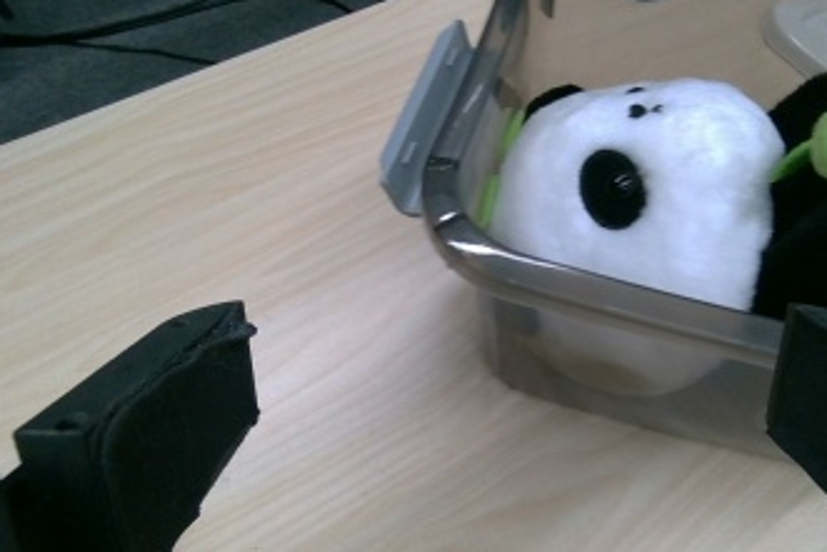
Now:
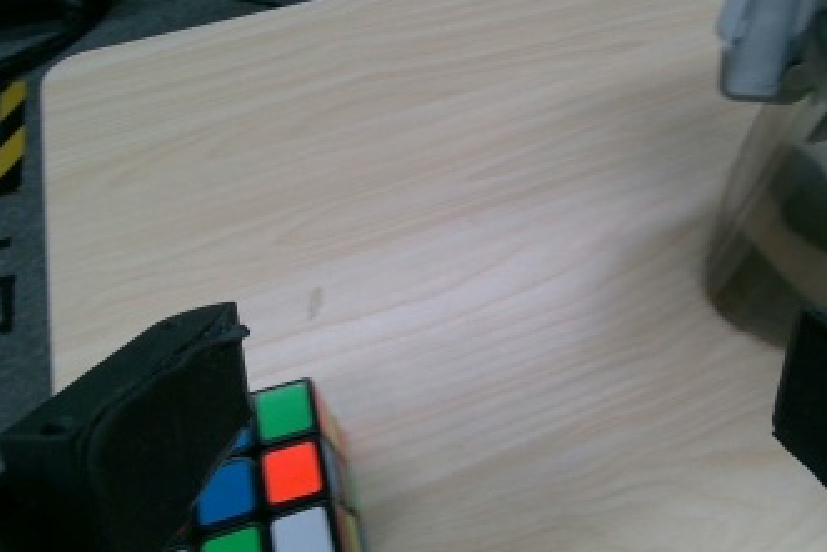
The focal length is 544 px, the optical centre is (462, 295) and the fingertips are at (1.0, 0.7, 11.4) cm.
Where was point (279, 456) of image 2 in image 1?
out of view
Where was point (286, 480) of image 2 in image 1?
out of view
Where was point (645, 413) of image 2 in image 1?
[428, 484]
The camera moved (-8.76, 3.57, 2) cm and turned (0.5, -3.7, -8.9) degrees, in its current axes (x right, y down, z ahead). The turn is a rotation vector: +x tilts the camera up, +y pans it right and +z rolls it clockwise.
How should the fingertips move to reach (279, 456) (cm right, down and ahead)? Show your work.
Same point in image 1: out of view, so can't triangulate
Depth ≈ 15.6 cm
Right of the camera = (x − centre x) × depth / focal length = (279 − 462) × 15.6 / 544 = -5.2 cm
Down from the camera = (y − centre y) × depth / focal length = (456 − 295) × 15.6 / 544 = 4.6 cm
From the fingertips = (right, down, depth) − fingertips = (-5.2, 4.6, 15.6) − (1.0, 0.7, 11.4) = (-6.2, 3.9, 4.2) cm
Would closing now pinch that exact spot? no
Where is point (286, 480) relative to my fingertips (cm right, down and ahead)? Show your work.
Same point in image 1: out of view, so can't triangulate
Depth ≈ 15.3 cm
Right of the camera = (x − centre x) × depth / focal length = (286 − 462) × 15.3 / 544 = -5.0 cm
Down from the camera = (y − centre y) × depth / focal length = (480 − 295) × 15.3 / 544 = 5.2 cm
From the fingertips = (right, down, depth) − fingertips = (-5.0, 5.2, 15.3) − (1.0, 0.7, 11.4) = (-6.0, 4.5, 3.9) cm
Would closing now pinch that exact spot? no
